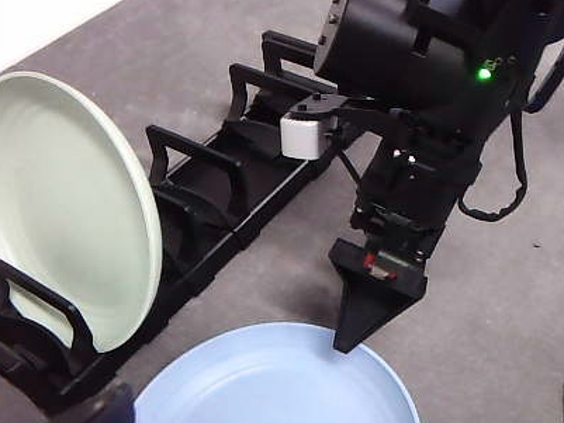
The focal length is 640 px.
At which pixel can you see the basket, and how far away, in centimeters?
I don't see the basket anywhere in the frame.
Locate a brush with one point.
I can't find the brush in this picture.
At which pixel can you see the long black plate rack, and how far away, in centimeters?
(229, 173), 52.5 cm
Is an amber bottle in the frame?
no
